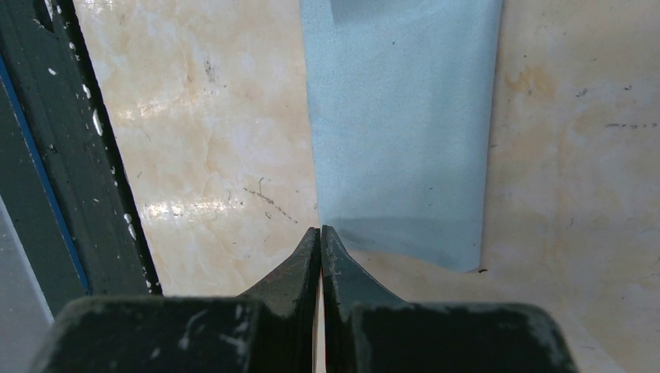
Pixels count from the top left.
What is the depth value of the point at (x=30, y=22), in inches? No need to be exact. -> 7 inches.
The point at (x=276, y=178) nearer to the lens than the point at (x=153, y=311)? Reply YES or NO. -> NO.
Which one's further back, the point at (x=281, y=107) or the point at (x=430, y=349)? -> The point at (x=281, y=107).
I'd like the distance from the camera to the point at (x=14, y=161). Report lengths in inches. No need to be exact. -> 9 inches.
